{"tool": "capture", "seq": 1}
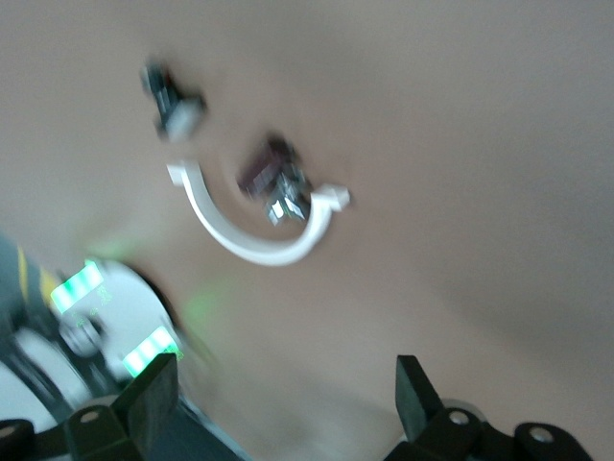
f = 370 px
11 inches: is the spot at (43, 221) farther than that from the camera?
Yes

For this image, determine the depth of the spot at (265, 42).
About 11.9 inches from the camera.

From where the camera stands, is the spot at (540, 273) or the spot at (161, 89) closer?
It looks like the spot at (540, 273) is nearer.

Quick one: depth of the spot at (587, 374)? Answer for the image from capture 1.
I'd estimate 12.8 inches.

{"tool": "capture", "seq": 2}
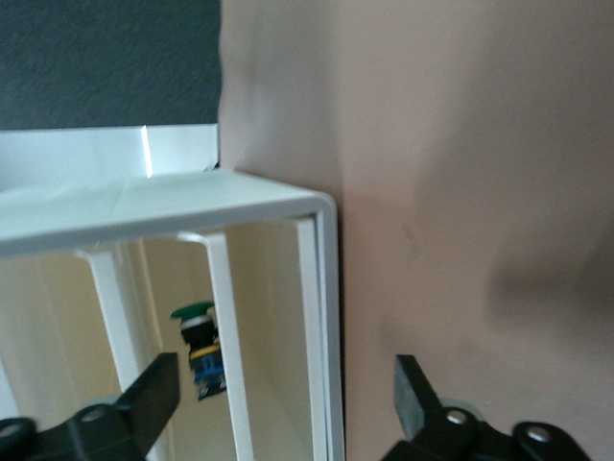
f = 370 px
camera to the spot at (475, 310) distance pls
6.5 inches, roughly.

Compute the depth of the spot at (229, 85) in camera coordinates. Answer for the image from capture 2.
The spot at (229, 85) sits about 21.3 inches away.

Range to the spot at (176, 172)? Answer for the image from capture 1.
The depth is 15.5 inches.

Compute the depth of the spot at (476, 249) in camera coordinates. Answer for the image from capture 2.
Approximately 6.3 inches.

